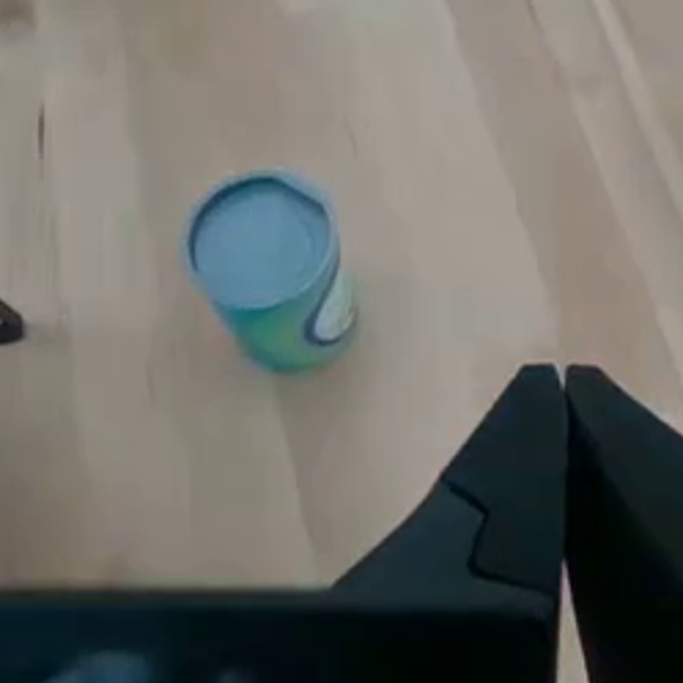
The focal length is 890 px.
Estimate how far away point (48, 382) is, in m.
0.43
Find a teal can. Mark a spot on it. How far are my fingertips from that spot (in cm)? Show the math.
Where the fingertips would meet: pixel (554, 405), depth ~ 10.9 cm
Teal can: pixel (261, 231), depth ~ 37.9 cm
Ahead = object depth - fingertip depth = 37.9 - 10.9 = 27.0 cm
Right of the fingertips ~ -9.8 cm
Down from the fingertips ~ -2.8 cm
Total distance = sqrt(ahead**2 + right**2 + down**2) = sqrt(27.0**2 + (-9.8)**2 + (-2.8)**2) = 28.9 cm
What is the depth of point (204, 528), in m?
0.40
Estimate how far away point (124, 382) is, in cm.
43.3
